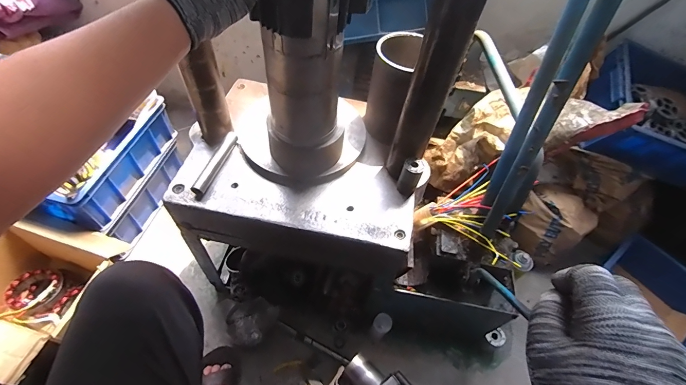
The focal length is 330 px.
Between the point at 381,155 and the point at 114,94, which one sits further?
the point at 381,155

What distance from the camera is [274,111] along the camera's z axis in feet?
1.860

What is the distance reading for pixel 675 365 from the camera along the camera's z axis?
0.200 metres

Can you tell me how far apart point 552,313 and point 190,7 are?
414 millimetres

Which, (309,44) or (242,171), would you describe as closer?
(309,44)

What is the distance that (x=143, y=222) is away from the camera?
3.345 feet

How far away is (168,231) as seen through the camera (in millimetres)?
1099

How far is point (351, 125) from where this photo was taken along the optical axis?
73.0 cm

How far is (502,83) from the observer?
71.8cm

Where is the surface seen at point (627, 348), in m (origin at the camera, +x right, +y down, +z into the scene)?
(0.173, 0.095, 0.203)

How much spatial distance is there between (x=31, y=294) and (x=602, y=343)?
46.14 inches

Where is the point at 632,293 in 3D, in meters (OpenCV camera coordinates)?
(0.207, 0.072, 0.238)

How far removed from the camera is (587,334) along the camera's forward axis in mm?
219

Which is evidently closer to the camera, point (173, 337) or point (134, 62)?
point (134, 62)

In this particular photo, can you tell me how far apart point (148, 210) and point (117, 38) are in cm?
84.7

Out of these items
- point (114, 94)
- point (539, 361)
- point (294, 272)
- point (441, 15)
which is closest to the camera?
point (539, 361)

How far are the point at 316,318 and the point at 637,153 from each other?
0.965 metres

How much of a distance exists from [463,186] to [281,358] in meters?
0.621

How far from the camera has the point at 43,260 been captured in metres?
0.918

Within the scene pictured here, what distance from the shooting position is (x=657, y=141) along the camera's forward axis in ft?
2.804

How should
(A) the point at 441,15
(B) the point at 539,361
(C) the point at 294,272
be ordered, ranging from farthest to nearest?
(C) the point at 294,272 → (A) the point at 441,15 → (B) the point at 539,361

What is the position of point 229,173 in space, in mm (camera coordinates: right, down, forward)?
(-223, -37, 652)

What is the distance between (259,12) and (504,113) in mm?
602
